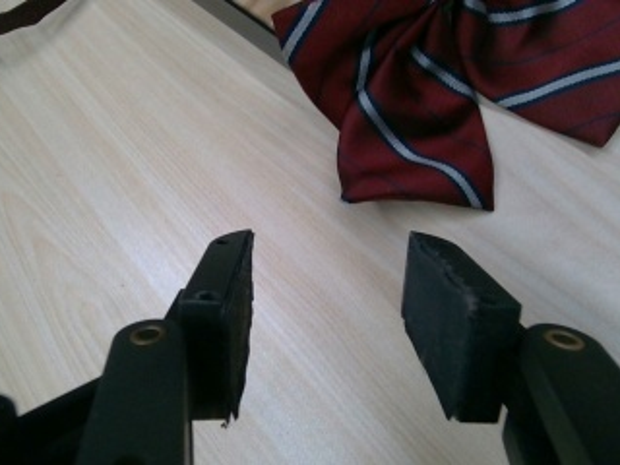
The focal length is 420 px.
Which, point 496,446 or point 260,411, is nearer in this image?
point 496,446

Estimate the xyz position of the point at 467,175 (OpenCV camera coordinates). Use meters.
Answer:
(0.061, -0.022, 0.165)

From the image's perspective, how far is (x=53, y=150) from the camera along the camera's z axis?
238mm

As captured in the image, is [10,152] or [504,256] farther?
[10,152]

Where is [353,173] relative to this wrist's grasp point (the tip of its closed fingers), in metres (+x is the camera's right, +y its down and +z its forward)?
(0.014, -0.030, 0.056)

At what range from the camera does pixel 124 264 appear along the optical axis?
0.208 metres

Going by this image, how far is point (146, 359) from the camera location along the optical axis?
0.062 m

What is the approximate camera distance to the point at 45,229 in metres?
0.226

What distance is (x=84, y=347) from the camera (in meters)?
0.203

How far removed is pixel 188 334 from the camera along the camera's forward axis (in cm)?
7.1

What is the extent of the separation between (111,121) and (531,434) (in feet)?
0.788

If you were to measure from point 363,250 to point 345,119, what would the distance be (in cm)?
5.5

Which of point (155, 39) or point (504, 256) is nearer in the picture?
point (504, 256)

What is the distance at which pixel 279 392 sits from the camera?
0.176 m

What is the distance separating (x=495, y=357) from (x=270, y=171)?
146mm

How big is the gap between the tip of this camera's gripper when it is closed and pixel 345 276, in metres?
0.069

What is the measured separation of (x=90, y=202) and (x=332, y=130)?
5.34 inches

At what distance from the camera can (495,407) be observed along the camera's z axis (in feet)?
0.250

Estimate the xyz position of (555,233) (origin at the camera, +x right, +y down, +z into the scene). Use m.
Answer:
(0.093, 0.000, 0.164)

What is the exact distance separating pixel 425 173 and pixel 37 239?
0.678 ft

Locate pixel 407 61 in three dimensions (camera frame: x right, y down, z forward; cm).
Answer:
(3.9, -6.9, 17.2)

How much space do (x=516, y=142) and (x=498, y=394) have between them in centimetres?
13.0

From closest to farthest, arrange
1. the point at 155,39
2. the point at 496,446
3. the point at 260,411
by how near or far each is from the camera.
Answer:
the point at 496,446 < the point at 260,411 < the point at 155,39

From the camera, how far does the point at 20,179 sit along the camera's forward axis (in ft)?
0.784

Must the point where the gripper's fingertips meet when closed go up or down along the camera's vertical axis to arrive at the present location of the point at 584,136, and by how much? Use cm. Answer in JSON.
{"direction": "up", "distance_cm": 4.3}

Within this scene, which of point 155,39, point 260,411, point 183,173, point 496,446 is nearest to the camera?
point 496,446

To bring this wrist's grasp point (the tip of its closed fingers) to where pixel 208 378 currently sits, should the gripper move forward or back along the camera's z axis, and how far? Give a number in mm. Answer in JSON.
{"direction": "back", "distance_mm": 40}
